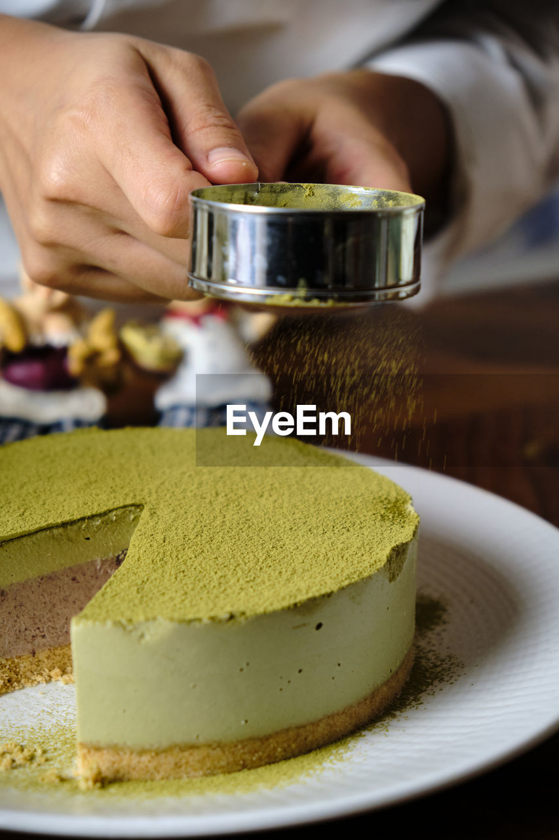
Identify the one closer to the camera: the metal sieve or point [160, 598].
A) point [160, 598]
B) the metal sieve
=> B
By how much does the camera's distance to point [177, 77] exceed its distance to point [291, 252]?
A) 8.8 centimeters
B) 15.5 centimeters
=> A
Give me the range from the camera to point [240, 685].
A) 44.6 centimeters
B) 29.9 centimeters
=> A
Can you measure the metal sieve at pixel [307, 243] to point [291, 252]?
=> 0.5 centimeters
